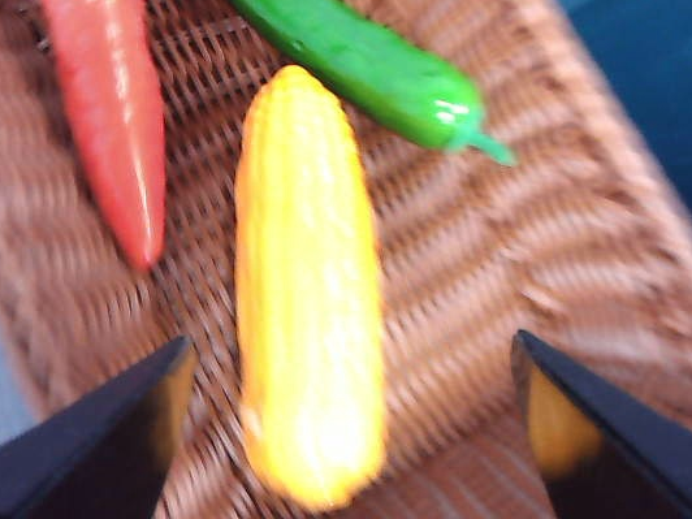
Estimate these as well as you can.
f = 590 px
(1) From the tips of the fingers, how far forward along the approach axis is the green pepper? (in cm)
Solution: 12.9
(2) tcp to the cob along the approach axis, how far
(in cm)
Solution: 3.5
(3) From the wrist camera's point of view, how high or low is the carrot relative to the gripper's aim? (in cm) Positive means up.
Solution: 4.2
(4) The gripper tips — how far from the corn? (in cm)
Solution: 5.9
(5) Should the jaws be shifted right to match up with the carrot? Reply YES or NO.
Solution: NO
